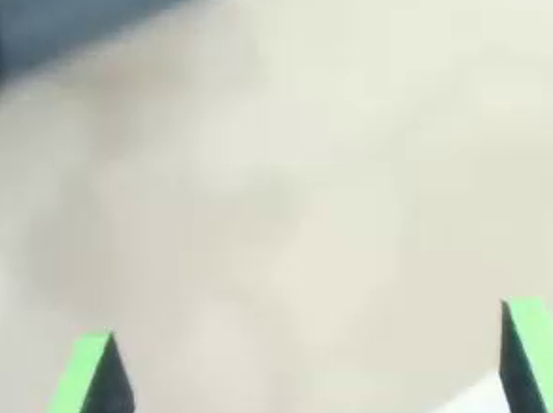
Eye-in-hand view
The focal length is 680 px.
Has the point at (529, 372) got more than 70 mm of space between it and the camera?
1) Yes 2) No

1

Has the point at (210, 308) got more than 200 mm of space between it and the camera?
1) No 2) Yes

2

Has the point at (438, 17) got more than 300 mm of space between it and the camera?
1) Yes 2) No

1

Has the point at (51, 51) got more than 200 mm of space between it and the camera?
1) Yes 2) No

1

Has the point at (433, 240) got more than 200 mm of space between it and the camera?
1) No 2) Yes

2

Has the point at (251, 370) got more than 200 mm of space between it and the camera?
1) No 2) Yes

2

